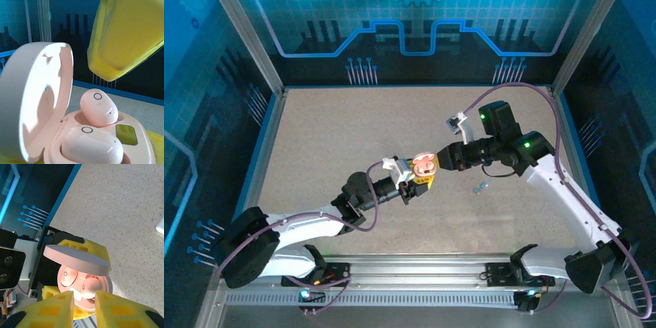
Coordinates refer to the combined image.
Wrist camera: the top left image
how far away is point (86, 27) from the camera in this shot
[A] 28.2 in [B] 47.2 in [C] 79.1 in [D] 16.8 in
[A] 28.2 in

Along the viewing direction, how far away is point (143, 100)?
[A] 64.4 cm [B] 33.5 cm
[A] 64.4 cm

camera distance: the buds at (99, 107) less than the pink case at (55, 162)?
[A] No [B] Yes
[A] No

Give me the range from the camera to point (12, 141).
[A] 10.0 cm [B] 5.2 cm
[B] 5.2 cm

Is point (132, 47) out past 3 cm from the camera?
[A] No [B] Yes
[B] Yes

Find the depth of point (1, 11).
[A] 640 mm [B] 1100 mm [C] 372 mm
[A] 640 mm

